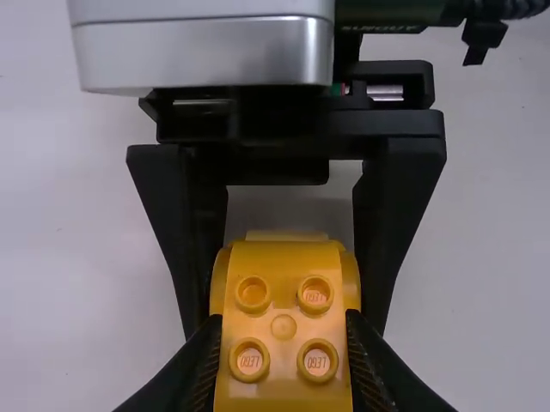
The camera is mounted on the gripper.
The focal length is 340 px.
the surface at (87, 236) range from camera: 16.7 cm
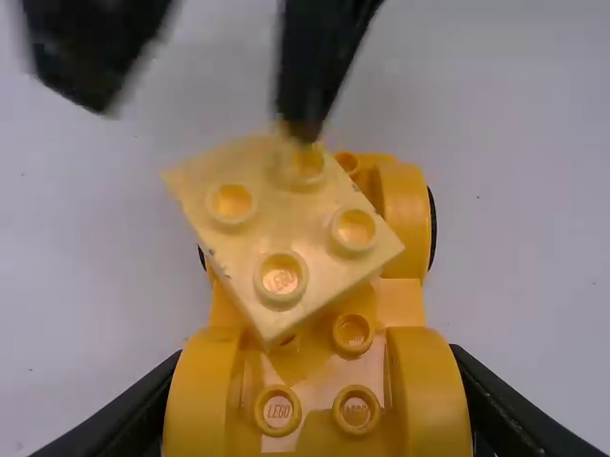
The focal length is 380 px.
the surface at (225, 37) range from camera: 17.8 cm
